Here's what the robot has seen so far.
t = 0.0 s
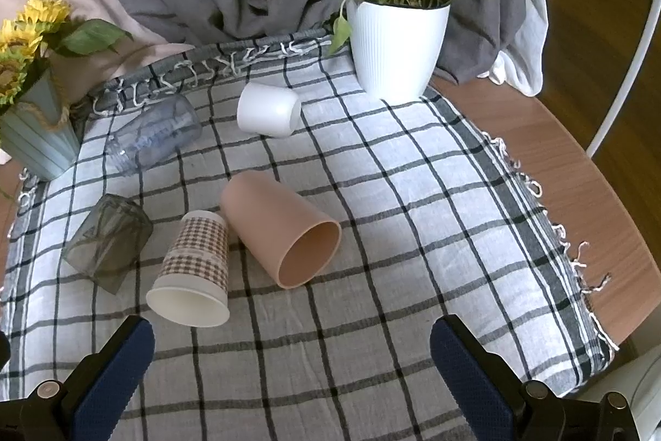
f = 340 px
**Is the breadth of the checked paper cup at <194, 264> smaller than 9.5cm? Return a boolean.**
True

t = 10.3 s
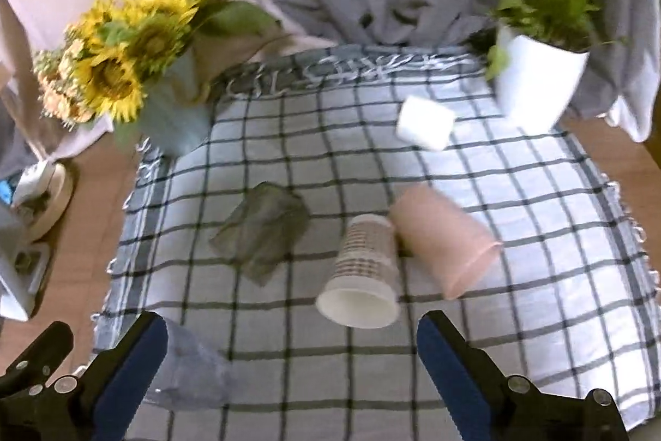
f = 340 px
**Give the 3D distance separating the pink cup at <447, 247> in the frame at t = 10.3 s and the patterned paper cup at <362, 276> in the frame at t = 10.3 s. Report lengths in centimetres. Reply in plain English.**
It's about 8cm.

